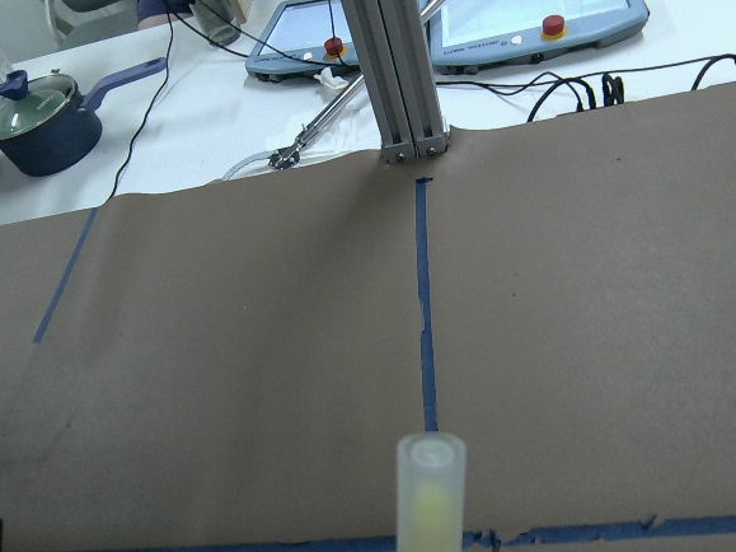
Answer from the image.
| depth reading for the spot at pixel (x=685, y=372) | 15.9 in. |
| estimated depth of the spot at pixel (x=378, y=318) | 19.8 in. |
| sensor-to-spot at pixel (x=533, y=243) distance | 20.0 in. |
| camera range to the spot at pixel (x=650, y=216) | 19.4 in. |
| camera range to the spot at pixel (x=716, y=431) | 14.7 in. |
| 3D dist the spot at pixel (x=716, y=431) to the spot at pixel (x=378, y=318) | 10.2 in. |
